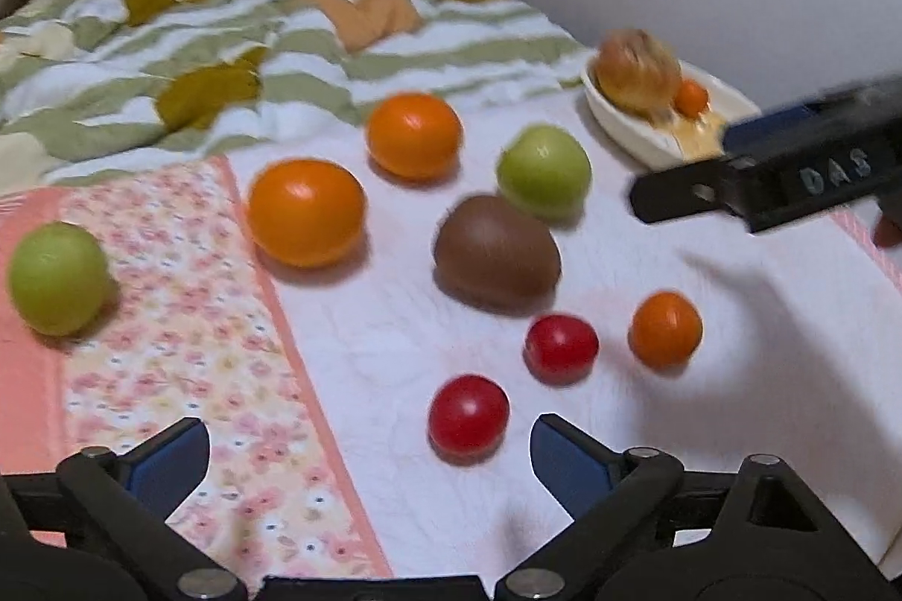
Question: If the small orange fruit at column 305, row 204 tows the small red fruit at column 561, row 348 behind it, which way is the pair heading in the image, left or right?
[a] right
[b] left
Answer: b

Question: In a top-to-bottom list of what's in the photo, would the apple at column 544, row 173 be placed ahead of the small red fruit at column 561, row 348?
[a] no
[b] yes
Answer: b

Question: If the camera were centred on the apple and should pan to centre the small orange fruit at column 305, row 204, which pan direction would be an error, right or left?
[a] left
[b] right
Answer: b

